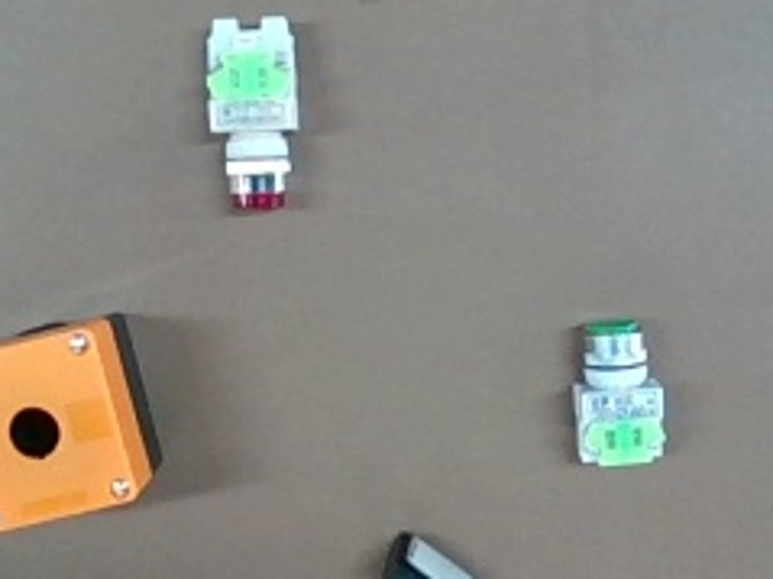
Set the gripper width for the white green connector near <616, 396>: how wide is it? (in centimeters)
roughly 4 cm
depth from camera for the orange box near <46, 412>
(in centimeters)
roughly 54 cm
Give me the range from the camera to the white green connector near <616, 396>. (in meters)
roughly 0.56 m
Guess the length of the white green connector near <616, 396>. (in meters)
roughly 0.06 m
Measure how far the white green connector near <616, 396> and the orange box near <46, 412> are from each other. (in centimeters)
roughly 25 cm
